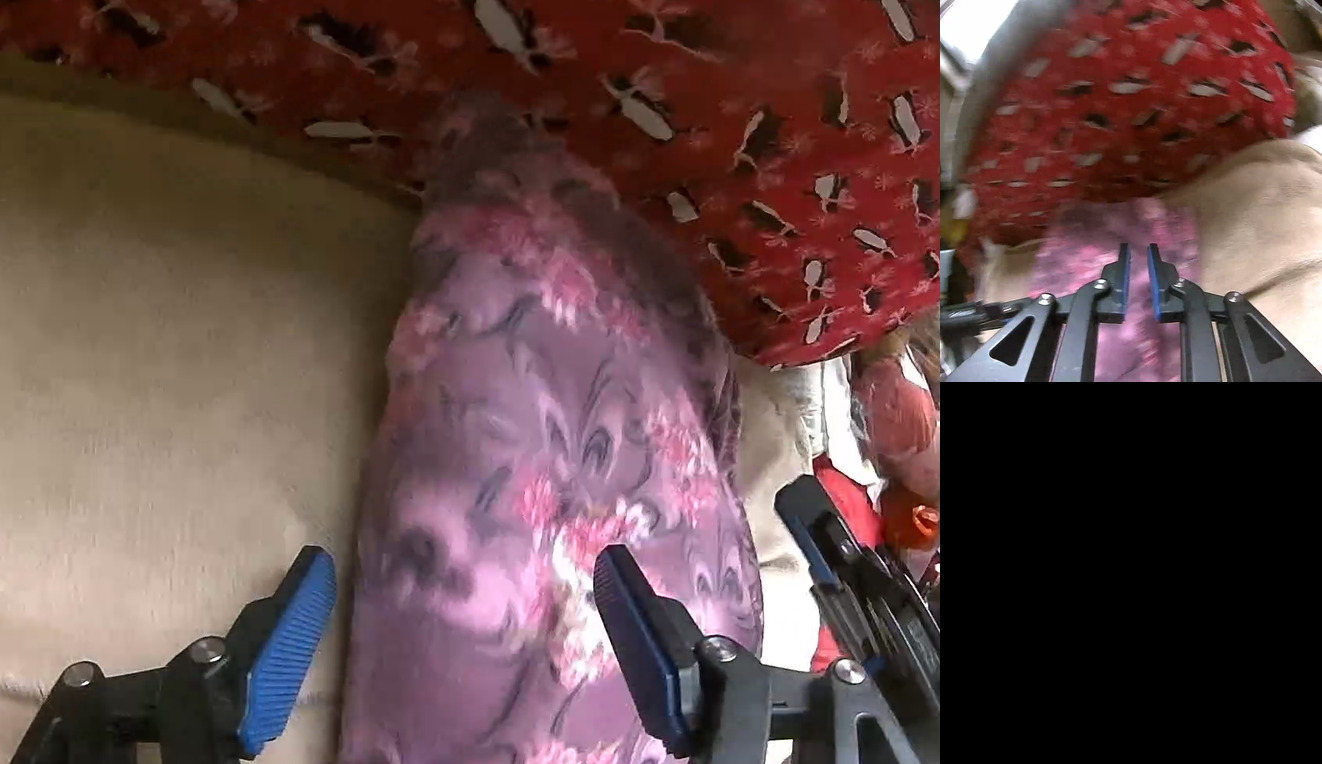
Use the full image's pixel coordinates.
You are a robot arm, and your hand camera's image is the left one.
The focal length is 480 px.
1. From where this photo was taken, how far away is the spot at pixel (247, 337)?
Approximately 134mm.
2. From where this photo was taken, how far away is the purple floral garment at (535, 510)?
Approximately 117mm.
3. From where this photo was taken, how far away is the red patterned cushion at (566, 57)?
Approximately 204mm.
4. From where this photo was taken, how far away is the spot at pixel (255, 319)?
Approximately 137mm.
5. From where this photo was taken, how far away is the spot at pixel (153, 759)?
Approximately 77mm.
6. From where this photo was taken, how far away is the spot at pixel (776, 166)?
Approximately 234mm.
